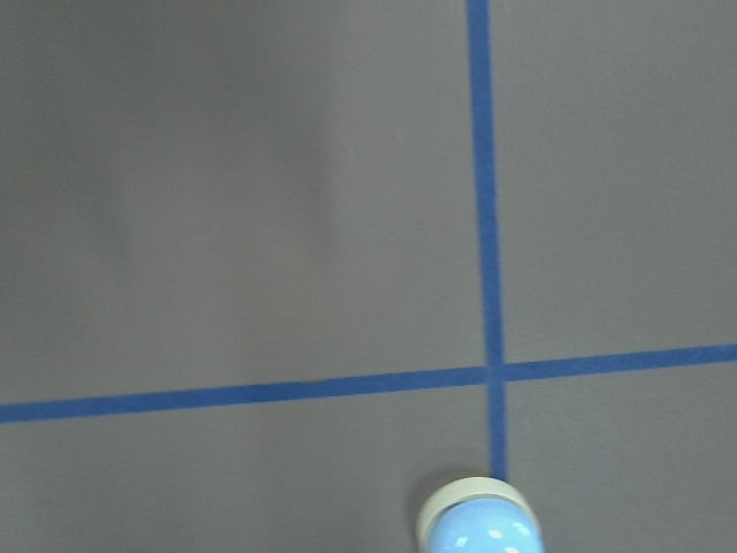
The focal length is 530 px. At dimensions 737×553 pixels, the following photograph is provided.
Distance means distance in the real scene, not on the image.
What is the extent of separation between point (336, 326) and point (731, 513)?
10.70 inches

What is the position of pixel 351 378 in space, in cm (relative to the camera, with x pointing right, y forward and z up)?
(-0.9, 29.5, -5.5)

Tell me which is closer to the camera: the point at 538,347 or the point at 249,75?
the point at 249,75

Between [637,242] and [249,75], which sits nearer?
[249,75]

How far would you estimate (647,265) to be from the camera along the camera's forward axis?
0.955ft

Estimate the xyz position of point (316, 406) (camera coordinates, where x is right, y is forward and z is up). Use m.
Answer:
(-0.029, 0.297, -0.071)

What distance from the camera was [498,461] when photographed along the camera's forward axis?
1.017ft

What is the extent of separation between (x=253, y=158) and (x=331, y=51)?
0.064 meters

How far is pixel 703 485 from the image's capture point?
0.322 meters

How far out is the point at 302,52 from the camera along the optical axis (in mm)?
258

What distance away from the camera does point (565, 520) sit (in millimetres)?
320

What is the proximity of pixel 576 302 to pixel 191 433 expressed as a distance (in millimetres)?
224

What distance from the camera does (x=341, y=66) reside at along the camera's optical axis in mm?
261

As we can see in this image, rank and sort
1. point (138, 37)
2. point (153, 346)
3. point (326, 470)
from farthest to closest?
point (326, 470) > point (153, 346) > point (138, 37)

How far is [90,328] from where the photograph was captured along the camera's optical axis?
281mm

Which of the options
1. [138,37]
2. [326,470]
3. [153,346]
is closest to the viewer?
[138,37]

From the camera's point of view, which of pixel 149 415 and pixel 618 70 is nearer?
pixel 618 70

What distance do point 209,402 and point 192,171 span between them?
0.124 meters

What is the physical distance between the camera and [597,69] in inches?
10.56

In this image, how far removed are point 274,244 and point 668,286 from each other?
0.216 meters

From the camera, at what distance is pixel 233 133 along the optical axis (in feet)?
0.868

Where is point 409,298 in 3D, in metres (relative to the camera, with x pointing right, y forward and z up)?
(0.022, 0.288, -0.011)

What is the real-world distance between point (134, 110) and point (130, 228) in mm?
58
